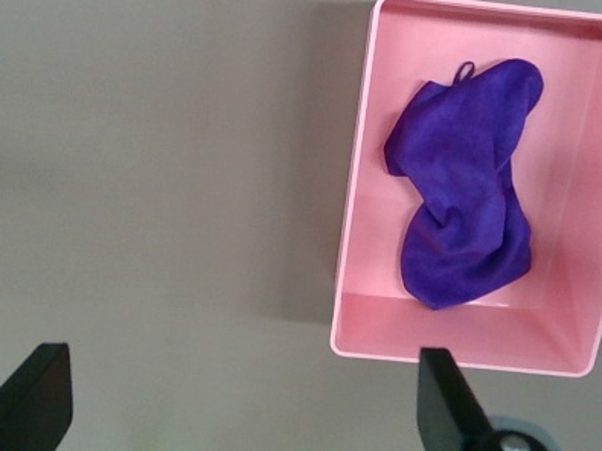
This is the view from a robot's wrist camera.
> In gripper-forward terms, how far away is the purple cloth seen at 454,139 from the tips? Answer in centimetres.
39.2cm
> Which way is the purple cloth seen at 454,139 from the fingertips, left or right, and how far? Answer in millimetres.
169mm to the right
